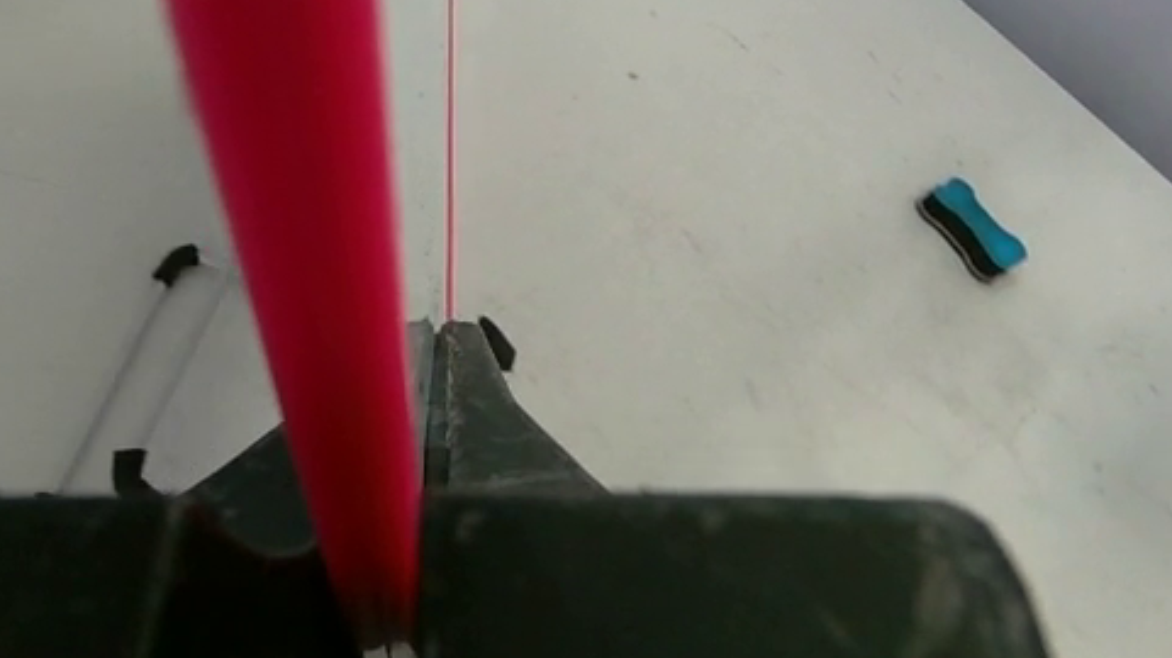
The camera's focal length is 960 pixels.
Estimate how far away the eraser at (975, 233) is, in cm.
62.6
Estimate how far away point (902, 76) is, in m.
0.757
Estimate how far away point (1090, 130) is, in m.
0.796
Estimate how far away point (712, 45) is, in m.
0.705
